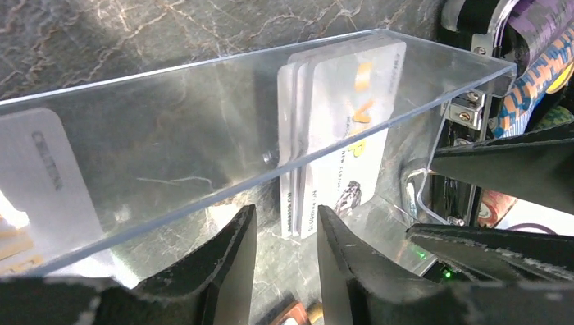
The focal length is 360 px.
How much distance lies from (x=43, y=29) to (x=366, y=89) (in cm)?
10.6

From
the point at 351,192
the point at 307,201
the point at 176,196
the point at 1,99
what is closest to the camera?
the point at 1,99

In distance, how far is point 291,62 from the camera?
0.14 meters

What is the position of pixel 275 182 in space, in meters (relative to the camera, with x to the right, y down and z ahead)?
(-0.006, 0.010, 0.169)

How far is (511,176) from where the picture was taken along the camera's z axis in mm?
160

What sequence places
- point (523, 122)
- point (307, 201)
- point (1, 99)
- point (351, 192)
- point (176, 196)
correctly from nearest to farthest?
1. point (1, 99)
2. point (176, 196)
3. point (307, 201)
4. point (351, 192)
5. point (523, 122)

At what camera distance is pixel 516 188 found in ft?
0.54

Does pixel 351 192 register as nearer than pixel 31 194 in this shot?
No

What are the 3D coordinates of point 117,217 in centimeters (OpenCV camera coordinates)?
(-5.8, 1.9, 12.1)

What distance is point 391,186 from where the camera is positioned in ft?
0.83

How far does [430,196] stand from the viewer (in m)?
0.30

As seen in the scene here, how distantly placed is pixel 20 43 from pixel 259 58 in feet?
0.23

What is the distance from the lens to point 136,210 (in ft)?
0.41

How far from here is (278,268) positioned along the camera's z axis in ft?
0.68

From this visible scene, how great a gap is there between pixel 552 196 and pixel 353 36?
116 mm

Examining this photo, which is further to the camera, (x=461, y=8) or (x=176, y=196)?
(x=461, y=8)

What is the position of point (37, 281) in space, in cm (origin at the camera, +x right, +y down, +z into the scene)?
(-2.3, 1.1, 3.3)

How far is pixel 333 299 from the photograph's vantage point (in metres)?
0.09

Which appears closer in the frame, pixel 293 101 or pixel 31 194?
pixel 31 194

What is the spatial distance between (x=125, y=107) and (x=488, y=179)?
6.27 inches

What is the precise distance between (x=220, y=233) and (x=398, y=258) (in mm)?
275

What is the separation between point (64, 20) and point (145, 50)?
0.83 inches

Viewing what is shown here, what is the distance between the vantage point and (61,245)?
110mm
